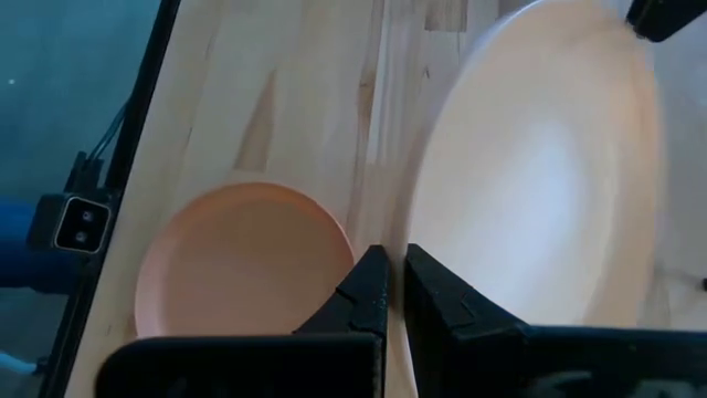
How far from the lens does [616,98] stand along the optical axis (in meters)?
0.17

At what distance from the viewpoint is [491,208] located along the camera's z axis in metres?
0.14

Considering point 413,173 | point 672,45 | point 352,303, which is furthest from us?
point 672,45

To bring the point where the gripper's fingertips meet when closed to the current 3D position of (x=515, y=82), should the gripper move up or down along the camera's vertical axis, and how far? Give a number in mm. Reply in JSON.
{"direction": "up", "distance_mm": 61}

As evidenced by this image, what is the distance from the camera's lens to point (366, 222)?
0.33 meters

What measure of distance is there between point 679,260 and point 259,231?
0.37 metres

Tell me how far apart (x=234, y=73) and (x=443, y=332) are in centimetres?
37.4

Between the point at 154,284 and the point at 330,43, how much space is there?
289 millimetres

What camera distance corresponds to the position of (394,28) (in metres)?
0.38

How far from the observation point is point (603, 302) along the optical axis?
0.19 meters

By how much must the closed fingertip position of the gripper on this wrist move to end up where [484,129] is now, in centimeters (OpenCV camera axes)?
(3.3, -4.3, 1.5)

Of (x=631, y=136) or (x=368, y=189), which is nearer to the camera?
(x=631, y=136)

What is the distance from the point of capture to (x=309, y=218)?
0.32 m

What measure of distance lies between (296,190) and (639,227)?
243 mm

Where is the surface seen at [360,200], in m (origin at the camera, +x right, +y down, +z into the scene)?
(0.001, 0.000, 0.330)

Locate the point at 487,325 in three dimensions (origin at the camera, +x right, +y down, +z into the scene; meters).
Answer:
(0.022, 0.022, 0.061)

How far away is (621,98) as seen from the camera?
0.17 metres

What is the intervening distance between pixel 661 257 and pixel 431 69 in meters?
0.27

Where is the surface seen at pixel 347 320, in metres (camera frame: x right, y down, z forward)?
(-0.002, 0.021, 0.063)

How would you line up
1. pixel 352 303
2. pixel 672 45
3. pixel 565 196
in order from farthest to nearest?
pixel 672 45
pixel 565 196
pixel 352 303

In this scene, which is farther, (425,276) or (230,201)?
(230,201)

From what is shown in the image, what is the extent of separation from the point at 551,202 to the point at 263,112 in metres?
0.28

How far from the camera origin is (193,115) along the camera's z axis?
0.36m

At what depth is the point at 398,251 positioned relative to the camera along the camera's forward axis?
0.316 ft

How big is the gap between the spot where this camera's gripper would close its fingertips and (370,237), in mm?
212

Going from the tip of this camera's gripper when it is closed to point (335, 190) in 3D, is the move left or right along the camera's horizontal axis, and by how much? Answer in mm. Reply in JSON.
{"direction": "left", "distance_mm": 34}
